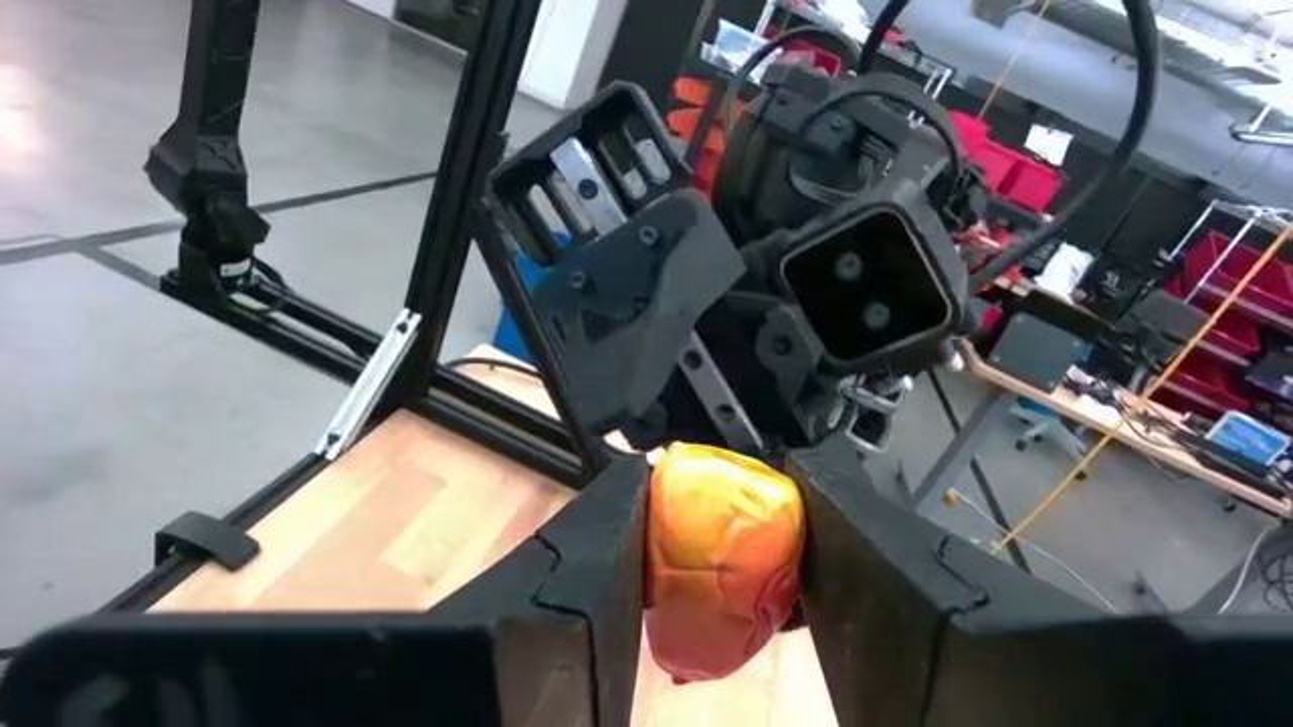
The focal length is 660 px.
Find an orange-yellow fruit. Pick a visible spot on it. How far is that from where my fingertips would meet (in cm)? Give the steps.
Where the fingertips would meet: at (713, 480), depth ≈ 10.9 cm
Orange-yellow fruit: at (724, 511), depth ≈ 9.1 cm
Ahead = object depth − fingertip depth = 9.1 − 10.9 = -1.8 cm
Right of the fingertips ≈ 0.0 cm
Down from the fingertips ≈ 0.1 cm
Straight-line distance = √(ahead² + right² + down²) = √((-1.8)² + 0.0² + 0.1²) = 1.8 cm
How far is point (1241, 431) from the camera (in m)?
2.269
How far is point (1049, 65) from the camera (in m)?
4.512
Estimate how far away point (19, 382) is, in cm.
160.2
